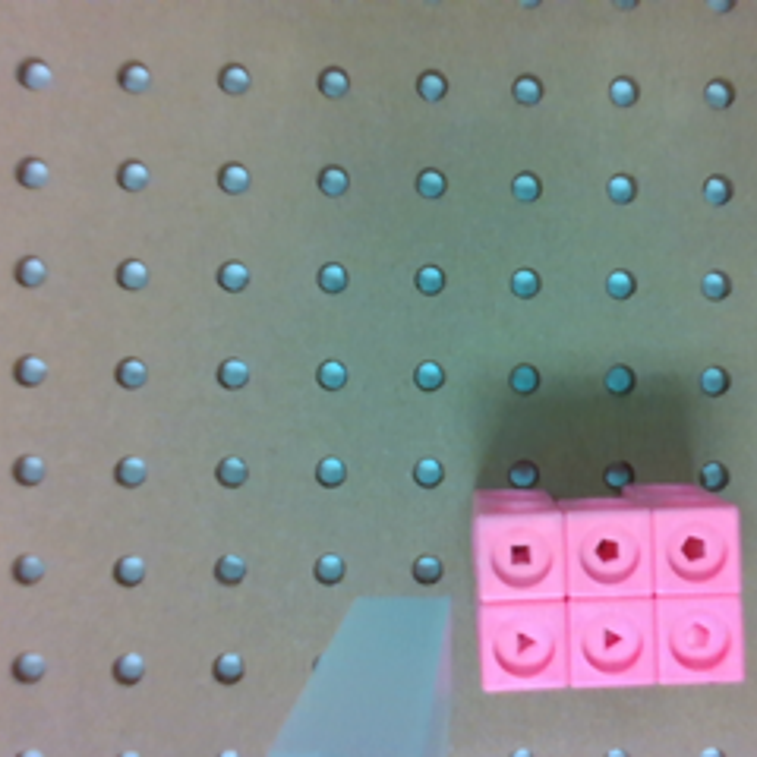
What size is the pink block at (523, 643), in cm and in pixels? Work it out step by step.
Actual size: about 1.9 cm
Edge pixels: (523, 604), (523, 689)
Size in the image = 689 - 604 = 85 px
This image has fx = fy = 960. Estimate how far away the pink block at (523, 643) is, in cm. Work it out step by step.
Depth = focal length * actual size / size in the image = 960 * 1.9 / 85 = 21.5 cm
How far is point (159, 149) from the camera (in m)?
0.250
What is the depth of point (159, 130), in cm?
25.0
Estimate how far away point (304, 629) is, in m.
0.253
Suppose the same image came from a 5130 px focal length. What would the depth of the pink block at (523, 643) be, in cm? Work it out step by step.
Depth = focal length * actual size / size in the image = 5130 * 1.9 / 85 = 114.7 cm
